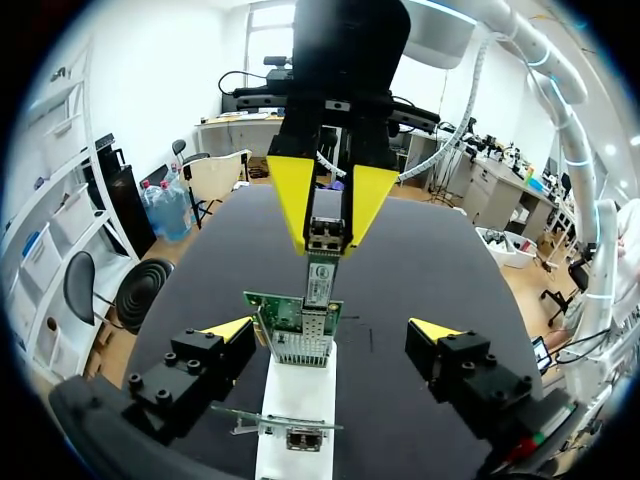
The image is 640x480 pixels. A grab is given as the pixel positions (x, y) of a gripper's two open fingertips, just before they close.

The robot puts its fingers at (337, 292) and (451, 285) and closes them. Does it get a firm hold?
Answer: No

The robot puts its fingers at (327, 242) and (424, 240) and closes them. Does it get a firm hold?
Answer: No

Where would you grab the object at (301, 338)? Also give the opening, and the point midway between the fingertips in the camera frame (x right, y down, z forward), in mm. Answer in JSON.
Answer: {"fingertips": [[272, 233], [340, 325]], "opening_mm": 82, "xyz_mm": [-18, 16, 121]}

